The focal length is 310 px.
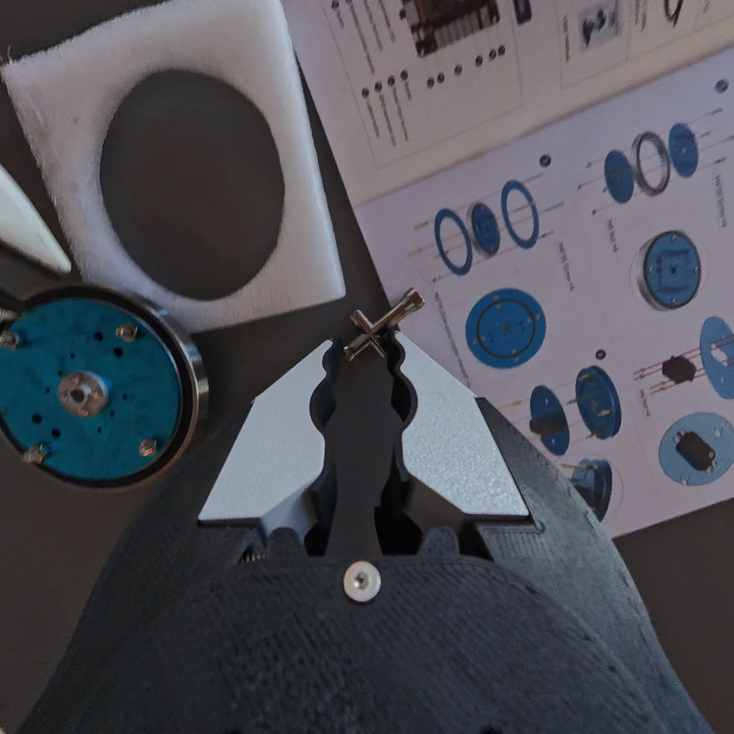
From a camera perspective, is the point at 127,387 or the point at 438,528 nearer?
the point at 438,528

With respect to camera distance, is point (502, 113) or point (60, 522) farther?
point (60, 522)

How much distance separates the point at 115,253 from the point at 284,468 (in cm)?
14.6

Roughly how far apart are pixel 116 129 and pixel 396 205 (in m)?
0.13

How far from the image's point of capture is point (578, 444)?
0.16 metres

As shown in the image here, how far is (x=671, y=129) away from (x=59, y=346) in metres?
0.29

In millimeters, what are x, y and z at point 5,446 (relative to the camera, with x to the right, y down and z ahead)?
(-193, 42, 165)

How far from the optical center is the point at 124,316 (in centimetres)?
12.9

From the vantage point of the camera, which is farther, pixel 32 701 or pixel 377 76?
pixel 32 701

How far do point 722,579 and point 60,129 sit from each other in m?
0.40

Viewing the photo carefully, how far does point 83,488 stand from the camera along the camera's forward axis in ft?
0.46

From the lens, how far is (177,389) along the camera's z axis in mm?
133

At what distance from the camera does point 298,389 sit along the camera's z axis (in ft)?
0.33

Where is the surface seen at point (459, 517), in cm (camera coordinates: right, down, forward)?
(1.9, 3.1, 6.4)

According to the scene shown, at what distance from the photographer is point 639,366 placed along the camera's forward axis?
0.15 meters

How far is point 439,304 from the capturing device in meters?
0.15

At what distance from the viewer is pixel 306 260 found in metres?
0.13
